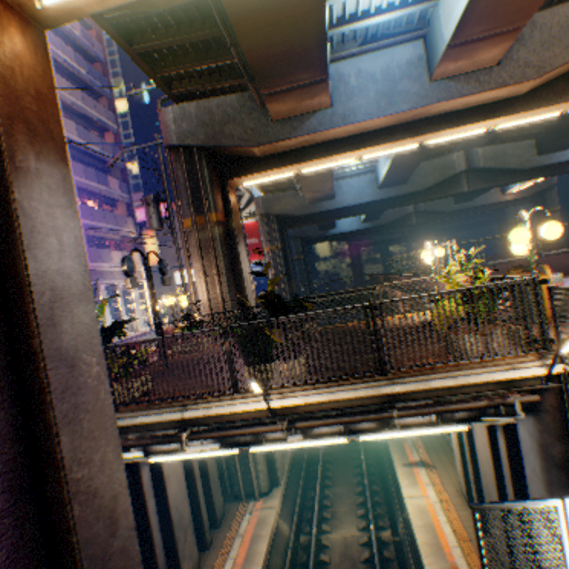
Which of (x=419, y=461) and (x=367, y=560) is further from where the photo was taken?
(x=419, y=461)

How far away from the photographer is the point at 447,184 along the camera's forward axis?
40154 mm

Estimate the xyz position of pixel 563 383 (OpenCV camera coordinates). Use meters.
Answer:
(4.22, 1.54, 8.03)

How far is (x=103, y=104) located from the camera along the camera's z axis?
4350 centimetres

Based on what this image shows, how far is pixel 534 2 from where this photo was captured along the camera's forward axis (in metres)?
13.4

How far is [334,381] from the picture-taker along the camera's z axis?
8.49 metres

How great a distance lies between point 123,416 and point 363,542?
11.7 m

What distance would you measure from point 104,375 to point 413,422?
6.41 m

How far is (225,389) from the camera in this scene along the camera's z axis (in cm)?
854

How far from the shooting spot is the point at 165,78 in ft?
55.0

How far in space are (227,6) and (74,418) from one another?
873cm

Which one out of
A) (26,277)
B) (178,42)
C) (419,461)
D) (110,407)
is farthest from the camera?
(419,461)

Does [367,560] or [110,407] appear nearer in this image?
[110,407]

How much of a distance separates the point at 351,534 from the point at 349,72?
53.4ft

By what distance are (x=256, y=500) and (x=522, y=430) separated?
12.0 meters

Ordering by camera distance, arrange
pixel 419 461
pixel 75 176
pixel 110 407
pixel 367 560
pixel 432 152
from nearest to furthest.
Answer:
pixel 110 407, pixel 367 560, pixel 419 461, pixel 75 176, pixel 432 152

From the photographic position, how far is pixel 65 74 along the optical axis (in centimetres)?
3771

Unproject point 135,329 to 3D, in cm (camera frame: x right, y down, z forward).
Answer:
(-1284, 389, 4042)

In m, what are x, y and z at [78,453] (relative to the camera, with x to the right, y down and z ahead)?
(-2.69, 2.20, 6.03)

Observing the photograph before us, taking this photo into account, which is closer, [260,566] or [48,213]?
[48,213]

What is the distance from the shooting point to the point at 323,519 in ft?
62.2

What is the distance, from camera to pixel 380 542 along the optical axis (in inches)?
663

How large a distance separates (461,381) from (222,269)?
12123 mm
